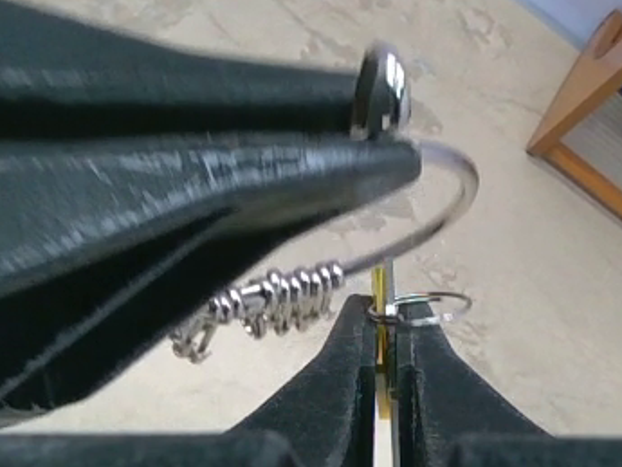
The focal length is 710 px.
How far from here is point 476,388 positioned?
0.092m

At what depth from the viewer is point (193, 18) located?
0.545 meters

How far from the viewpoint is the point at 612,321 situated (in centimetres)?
53.6

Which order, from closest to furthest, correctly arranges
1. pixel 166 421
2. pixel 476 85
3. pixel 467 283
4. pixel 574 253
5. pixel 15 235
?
pixel 15 235
pixel 166 421
pixel 467 283
pixel 574 253
pixel 476 85

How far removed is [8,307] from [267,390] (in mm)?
350

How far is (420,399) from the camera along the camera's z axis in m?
0.089

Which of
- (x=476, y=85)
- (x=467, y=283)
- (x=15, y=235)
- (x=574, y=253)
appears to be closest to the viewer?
(x=15, y=235)

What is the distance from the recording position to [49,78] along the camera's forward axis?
91 millimetres

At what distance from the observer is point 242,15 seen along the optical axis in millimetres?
559

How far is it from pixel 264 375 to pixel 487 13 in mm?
393

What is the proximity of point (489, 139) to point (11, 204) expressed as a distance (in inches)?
20.91

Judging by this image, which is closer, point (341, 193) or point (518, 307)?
point (341, 193)

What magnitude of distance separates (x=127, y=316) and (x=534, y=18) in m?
0.618

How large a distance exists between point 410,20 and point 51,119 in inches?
21.76

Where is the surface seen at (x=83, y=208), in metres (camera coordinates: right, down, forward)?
(-0.026, -0.003, 0.087)

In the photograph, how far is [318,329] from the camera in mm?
472

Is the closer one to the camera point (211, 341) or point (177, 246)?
point (177, 246)

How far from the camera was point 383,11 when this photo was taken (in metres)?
0.600

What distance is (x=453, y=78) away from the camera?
23.32 inches

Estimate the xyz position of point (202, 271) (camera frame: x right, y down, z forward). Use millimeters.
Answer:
(-19, 7, 128)

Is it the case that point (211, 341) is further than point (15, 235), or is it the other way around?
point (211, 341)

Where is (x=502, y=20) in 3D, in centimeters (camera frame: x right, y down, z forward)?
(17.6, -19.6, 63.7)
